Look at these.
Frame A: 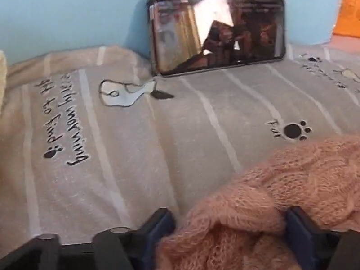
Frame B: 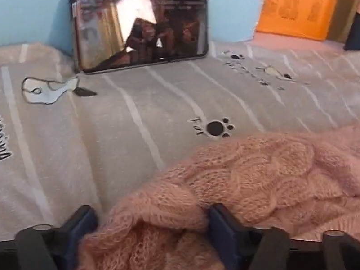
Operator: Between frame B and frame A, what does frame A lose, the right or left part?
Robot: right
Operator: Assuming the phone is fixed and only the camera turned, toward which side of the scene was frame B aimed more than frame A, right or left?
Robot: right
